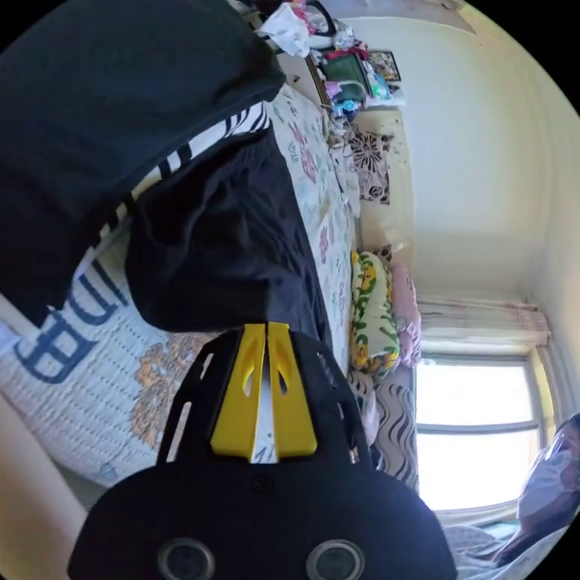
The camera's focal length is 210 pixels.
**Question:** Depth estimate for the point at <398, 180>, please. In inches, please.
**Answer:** About 61.1in

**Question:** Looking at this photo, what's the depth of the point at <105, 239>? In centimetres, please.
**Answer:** About 9.0cm

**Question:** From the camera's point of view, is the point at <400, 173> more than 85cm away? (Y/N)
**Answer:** Y

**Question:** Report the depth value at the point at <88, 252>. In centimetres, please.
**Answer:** About 7.9cm

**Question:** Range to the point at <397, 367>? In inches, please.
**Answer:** About 55.4in

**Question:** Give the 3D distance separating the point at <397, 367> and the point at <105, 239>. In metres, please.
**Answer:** About 1.715m

